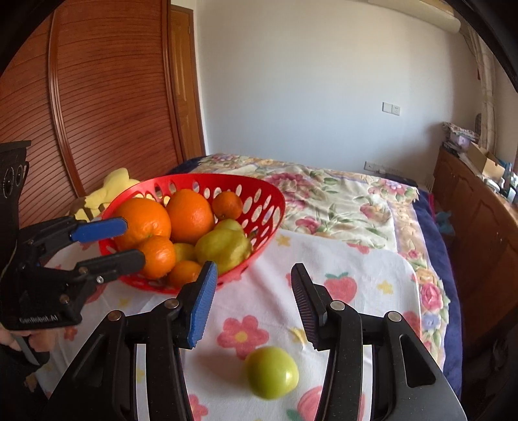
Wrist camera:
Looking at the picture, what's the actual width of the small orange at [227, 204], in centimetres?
Probably around 4.6cm.
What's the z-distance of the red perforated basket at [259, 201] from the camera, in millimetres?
The camera is 285mm from the red perforated basket at [259, 201].
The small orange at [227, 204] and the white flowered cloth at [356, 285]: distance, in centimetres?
I get 21.4cm.
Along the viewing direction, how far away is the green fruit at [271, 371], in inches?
4.9in, roughly.
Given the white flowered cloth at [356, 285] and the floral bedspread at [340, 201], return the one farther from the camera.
Farther: the floral bedspread
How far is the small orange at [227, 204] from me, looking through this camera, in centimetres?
It's about 28.1cm away.
